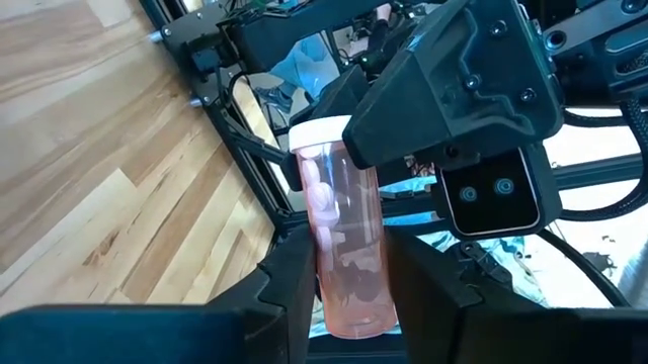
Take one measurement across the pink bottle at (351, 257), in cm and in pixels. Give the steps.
Real size: about 6.6 cm
Edge pixels: (324, 119), (368, 337)
Size in pixels = sqrt((368 - 324)^2 + (337 - 119)^2) = 222 px
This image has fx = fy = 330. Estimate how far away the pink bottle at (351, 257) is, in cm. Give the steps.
Distance = focal length * real size / size in pixels = 330 * 6.6 / 222 = 9.8 cm
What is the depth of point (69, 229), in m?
0.32
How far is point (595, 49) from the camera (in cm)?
12.4
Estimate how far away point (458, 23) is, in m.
0.12
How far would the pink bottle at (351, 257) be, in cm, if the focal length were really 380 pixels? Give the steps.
Distance = focal length * real size / size in pixels = 380 * 6.6 / 222 = 11.3 cm
